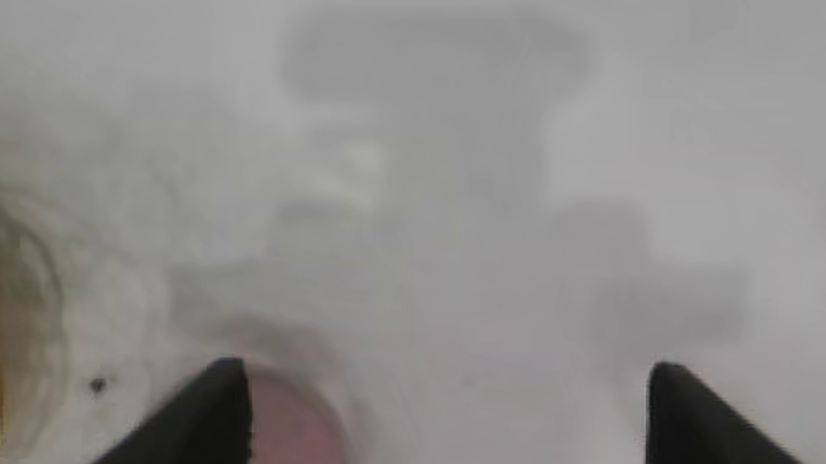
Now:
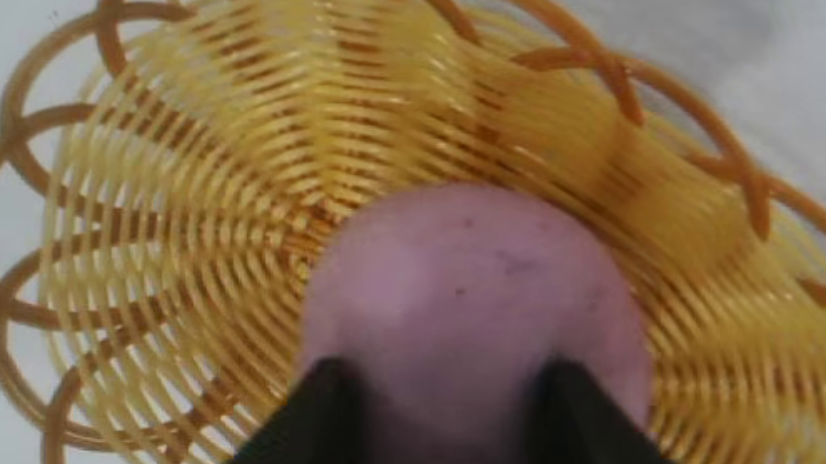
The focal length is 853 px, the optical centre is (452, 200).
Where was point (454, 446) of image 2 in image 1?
out of view
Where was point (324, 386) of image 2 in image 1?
on the gripper
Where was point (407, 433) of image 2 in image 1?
out of view
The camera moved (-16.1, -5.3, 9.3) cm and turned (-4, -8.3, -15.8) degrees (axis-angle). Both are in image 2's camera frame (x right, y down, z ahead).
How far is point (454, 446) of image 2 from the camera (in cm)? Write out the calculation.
In image 1: out of view, so can't triangulate
Estimated depth: about 11.9 cm
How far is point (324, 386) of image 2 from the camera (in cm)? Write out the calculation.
In image 1: it moves with the camera, so can't triangulate
Estimated depth: about 11.0 cm
